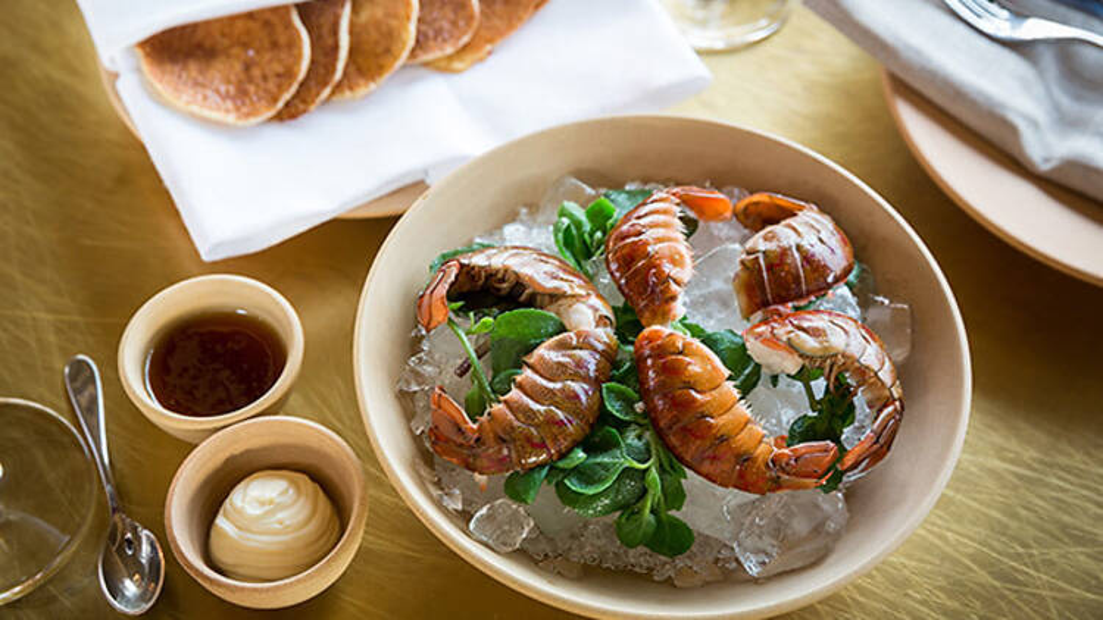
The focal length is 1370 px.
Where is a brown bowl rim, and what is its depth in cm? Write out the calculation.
Location: (302, 576)
Endpoints: (172, 550), (363, 473)
Span in pixels = √((363 − 172)² + (550 − 473)²) = 206 px
Real span ≈ 7.8 cm
Distance = focal length × real span / span in pixels = 1370 × 7.8 / 206 = 51.9 cm
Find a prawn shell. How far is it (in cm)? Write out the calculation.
Location: (716, 419)
Endpoints: (636, 348), (803, 488)
Span in pixels = √((803 − 636)² + (488 − 348)²) = 218 px
Real span ≈ 8.1 cm
Distance = focal length × real span / span in pixels = 1370 × 8.1 / 218 = 50.9 cm
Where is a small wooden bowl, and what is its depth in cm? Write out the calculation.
Location: (244, 462)
Endpoints: (169, 541), (359, 463)
Span in pixels = √((359 − 169)² + (541 − 463)²) = 205 px
Real span ≈ 8.1 cm
Distance = focal length × real span / span in pixels = 1370 × 8.1 / 205 = 54.1 cm
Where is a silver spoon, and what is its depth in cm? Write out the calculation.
Location: (124, 532)
Endpoints: (77, 356), (141, 611)
Span in pixels = √((141 − 77)² + (611 − 356)²) = 263 px
Real span ≈ 10.9 cm
Distance = focal length × real span / span in pixels = 1370 × 10.9 / 263 = 56.8 cm
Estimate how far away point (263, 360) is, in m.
0.60
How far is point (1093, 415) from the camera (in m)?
0.61
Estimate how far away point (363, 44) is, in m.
0.68
